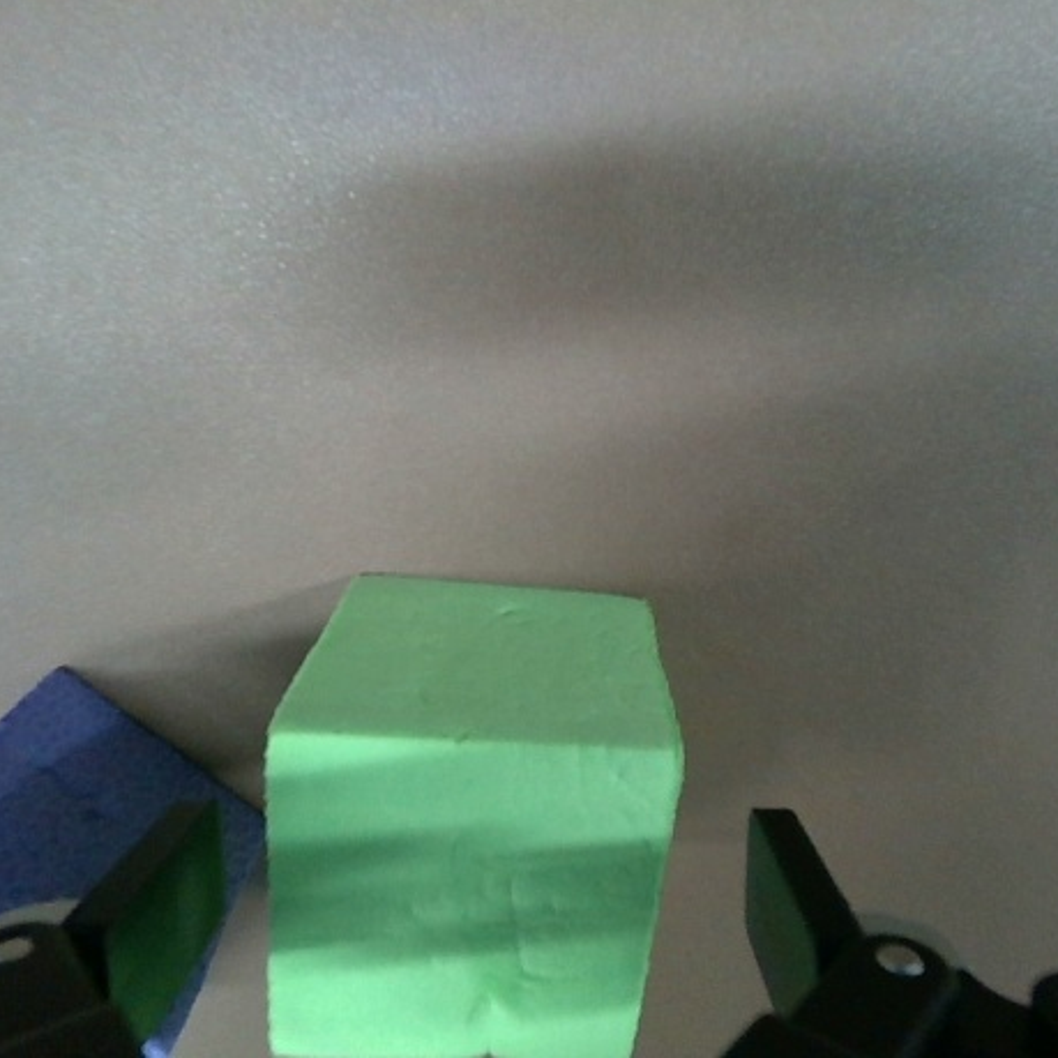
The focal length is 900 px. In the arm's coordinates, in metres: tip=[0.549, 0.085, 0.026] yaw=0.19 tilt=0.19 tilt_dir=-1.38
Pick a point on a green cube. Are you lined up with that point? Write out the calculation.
Green cube: pixel (475, 817)
Where the gripper would land: (485, 852)
Error right in the picture ≈ 0.001 m
Error up in the picture ≈ 0.027 m
Picture right, in the arm's axes = (cos(yaw), sin(yaw)) = (cos(0.19), sin(0.19)) = (0.982, 0.189)
Picture up, in the arm's axes = (-sin(yaw), cos(yaw)) = (-0.189, 0.982)
Move = error right · picture right + error up · picture up = 0.001 · (0.982, 0.189) + 0.027 · (-0.189, 0.982) = (-0.004, 0.027) m
Target = tip + move = (0.549, 0.085) + (-0.004, 0.027) = (0.545, 0.112) m
Distance to move = √((-0.004)² + 0.027²) = 0.027 m
Lined up (within 0.02 m)? 0.027 ≥ 0.02, so no
